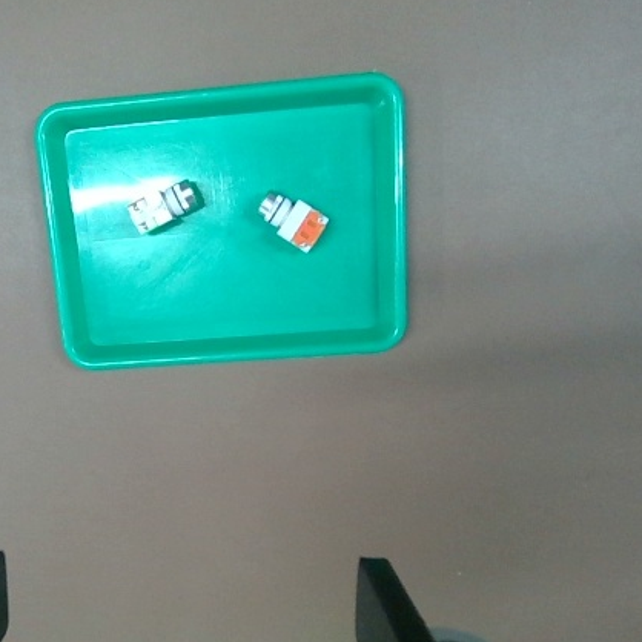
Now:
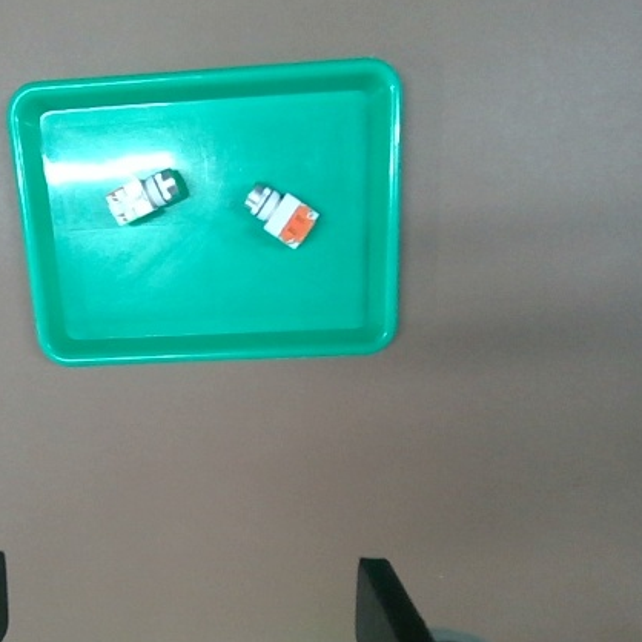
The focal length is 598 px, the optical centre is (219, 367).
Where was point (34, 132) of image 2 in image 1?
[60, 150]
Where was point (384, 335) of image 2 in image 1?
[395, 333]
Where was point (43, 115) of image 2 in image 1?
[68, 134]
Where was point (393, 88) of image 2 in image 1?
[396, 99]
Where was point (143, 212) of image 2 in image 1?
[163, 221]
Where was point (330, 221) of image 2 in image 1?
[340, 226]
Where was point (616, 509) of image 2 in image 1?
[629, 501]
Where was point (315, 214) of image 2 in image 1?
[325, 219]
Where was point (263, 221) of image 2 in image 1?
[276, 227]
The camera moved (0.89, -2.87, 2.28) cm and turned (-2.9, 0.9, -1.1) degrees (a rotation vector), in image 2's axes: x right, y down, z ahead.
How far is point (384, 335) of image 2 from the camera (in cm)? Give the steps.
Same point in image 1: (395, 333)
Lens distortion: small
Corrected for the turn = (395, 333) rotated by (2.9, -0.9, 1.1) degrees = (386, 306)
Shift in y = 306 - 335 = -29 px
Pixels from centre = 306 - 367 = -61 px
Depth = (focal length · move down - pixels from centre · move ahead) / shift = (598 · (-2.87) - (-61) · 2.28) / (-29) = (-1716.26 - (-139.08)) / (-29) = -1577.18 / (-29) = 54.4 cm
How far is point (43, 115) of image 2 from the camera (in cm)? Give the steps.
Same point in image 1: (68, 134)
Lens distortion: small
Corrected for the turn = (68, 134) rotated by (2.9, -0.9, 1.1) degrees = (60, 94)
Shift in y = 94 - 115 = -21 px
Pixels from centre = 94 - 367 = -273 px
Depth = (focal length · move down - pixels from centre · move ahead) / shift = (598 · (-2.87) - (-273) · 2.28) / (-21) = (-1716.26 - (-622.44)) / (-21) = -1093.82 / (-21) = 52.1 cm
